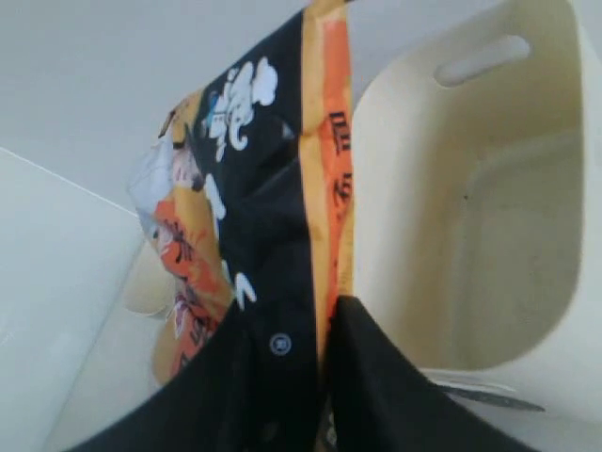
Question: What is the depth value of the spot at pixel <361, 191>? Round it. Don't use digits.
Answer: Thirty-nine centimetres

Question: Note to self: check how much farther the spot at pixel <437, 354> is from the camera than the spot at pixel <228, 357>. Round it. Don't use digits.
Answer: Thirty-one centimetres

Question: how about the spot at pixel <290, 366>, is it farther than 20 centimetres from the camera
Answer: No

